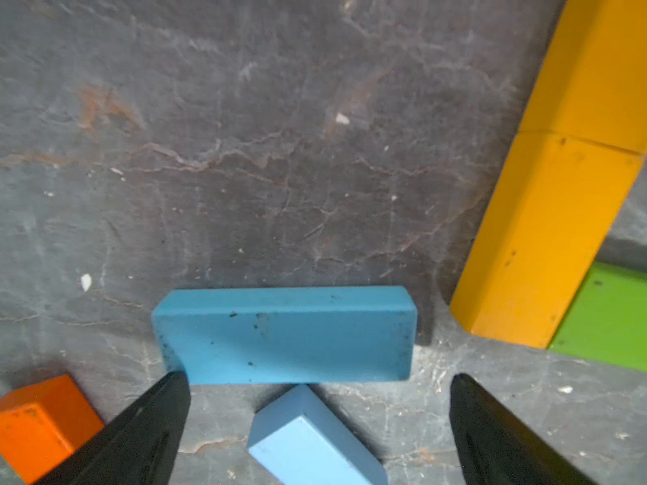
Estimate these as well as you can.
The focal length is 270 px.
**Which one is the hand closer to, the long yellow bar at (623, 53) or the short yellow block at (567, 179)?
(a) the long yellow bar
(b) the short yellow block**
(b) the short yellow block

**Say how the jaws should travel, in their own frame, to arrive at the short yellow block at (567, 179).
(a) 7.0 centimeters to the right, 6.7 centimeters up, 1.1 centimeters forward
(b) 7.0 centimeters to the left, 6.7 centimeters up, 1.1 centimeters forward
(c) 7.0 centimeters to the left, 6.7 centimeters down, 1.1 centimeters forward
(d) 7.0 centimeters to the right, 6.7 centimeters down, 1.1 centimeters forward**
(a) 7.0 centimeters to the right, 6.7 centimeters up, 1.1 centimeters forward

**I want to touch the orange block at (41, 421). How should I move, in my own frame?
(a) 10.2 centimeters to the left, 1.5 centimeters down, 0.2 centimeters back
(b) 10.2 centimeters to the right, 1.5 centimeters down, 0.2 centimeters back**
(a) 10.2 centimeters to the left, 1.5 centimeters down, 0.2 centimeters back

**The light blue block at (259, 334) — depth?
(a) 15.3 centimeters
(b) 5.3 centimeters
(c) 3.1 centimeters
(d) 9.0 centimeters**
(d) 9.0 centimeters

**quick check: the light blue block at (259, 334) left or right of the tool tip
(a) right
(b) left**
(b) left

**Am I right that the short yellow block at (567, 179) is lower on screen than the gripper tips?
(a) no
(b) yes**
(a) no

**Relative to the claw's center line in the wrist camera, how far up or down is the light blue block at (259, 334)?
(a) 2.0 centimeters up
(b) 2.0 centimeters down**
(a) 2.0 centimeters up

